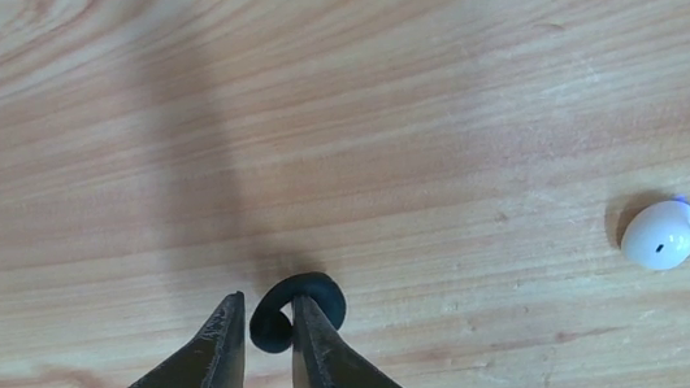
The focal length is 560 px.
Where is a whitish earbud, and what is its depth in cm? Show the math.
Pixel: (671, 225)
Opposite edges: (672, 200), (684, 260)
Apparent span = sqrt((684 - 672)**2 + (260 - 200)**2) = 61 px
Actual span ~ 1.5 cm
Depth = focal length * actual span / apparent span = 560 * 1.5 / 61 = 13.8 cm
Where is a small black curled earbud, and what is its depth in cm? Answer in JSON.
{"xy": [269, 325], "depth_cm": 15.9}
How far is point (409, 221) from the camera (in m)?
0.154
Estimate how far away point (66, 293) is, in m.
0.169
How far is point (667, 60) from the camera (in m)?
0.134
